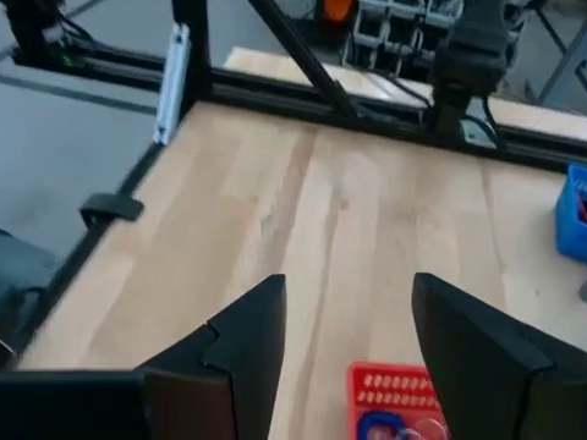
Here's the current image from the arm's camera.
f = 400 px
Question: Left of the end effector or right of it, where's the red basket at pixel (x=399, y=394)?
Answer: For the red basket at pixel (x=399, y=394), it's right.

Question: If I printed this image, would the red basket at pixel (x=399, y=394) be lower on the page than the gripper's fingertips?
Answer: Yes.

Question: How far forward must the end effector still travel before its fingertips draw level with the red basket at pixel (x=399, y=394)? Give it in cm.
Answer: Still 14.5 cm.

